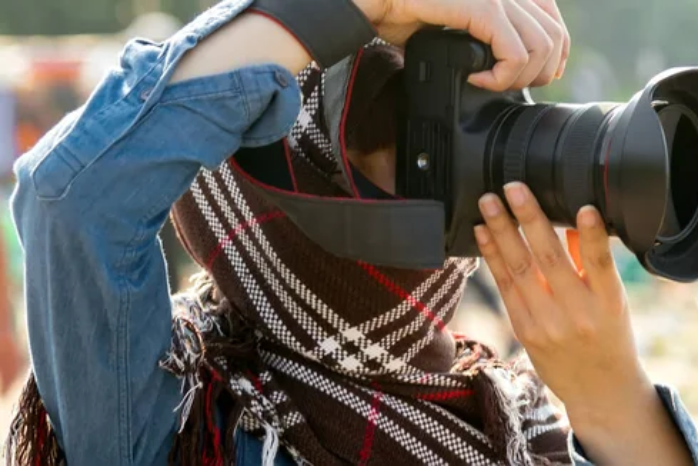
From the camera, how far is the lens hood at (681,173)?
38.5 inches
